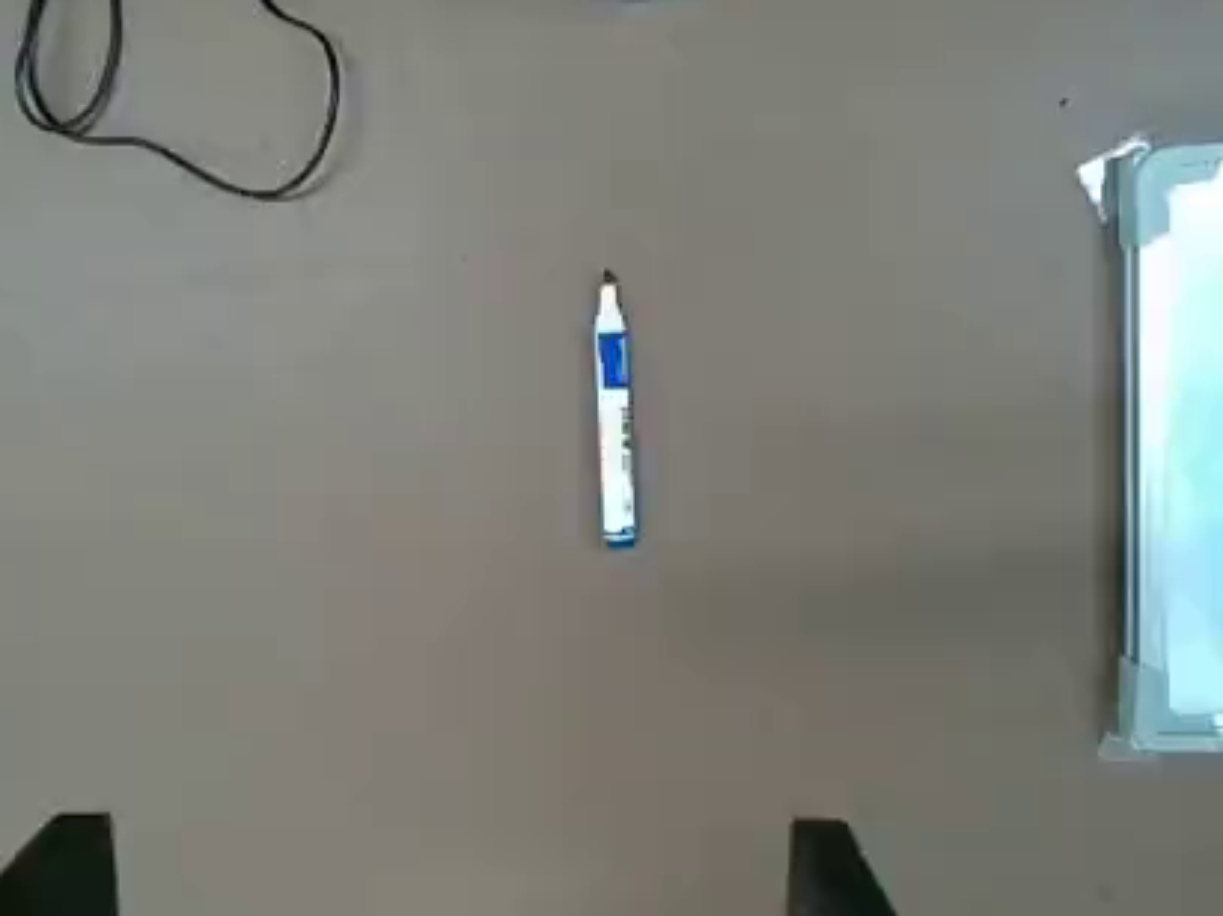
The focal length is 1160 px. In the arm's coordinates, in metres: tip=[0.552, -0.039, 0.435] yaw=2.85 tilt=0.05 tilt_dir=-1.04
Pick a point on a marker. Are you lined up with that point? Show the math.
Marker: at (611, 328)
Spot straight below the gripper: (550, 483)
Error right in the picture ~ 0.031 m
Error up in the picture ~ 0.078 m
Picture right, in the arm's axes = (cos(yaw), sin(yaw)) = (cos(2.85), sin(2.85)) = (-0.958, 0.287)
Picture up, in the arm's axes = (-sin(yaw), cos(yaw)) = (-0.287, -0.958)
Move = error right * picture right + error up * picture up = 0.031 * (-0.958, 0.287) + 0.078 * (-0.287, -0.958) = (-0.052, -0.066) m
New position = tip + move = (0.552, -0.039) + (-0.052, -0.066) = (0.500, -0.105) m
Length of the move = sqrt((-0.052)**2 + (-0.066)**2) = 0.084 m
Lined up (within 0.02 m)? 0.084 >= 0.02, so no
